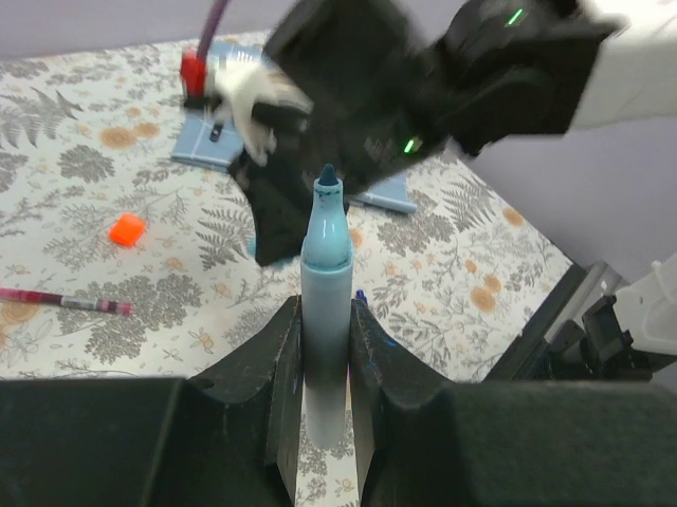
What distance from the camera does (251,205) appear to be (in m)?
0.323

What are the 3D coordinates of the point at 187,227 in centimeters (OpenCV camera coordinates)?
(-16.5, -3.5, 48.1)

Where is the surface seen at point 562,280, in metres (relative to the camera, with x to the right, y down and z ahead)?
(0.373, 0.037, 0.663)

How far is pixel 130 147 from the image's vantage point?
20.54 inches

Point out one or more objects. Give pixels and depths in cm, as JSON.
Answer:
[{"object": "light-blue marker", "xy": [325, 277], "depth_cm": 10.9}]

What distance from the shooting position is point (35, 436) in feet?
0.102

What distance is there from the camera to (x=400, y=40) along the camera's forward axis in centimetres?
21.4

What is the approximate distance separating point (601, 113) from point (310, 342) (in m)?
0.206

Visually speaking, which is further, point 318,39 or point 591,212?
point 591,212

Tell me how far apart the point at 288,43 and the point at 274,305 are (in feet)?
0.985

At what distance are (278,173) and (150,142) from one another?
325mm

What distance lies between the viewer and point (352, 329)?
0.116 meters

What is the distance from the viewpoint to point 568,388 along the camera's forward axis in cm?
3.4

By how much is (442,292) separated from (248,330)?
269 millimetres

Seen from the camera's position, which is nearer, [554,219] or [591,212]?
[591,212]

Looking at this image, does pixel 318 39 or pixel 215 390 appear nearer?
pixel 215 390

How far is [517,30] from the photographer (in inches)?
7.78

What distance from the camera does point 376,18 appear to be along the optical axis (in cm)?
20.6
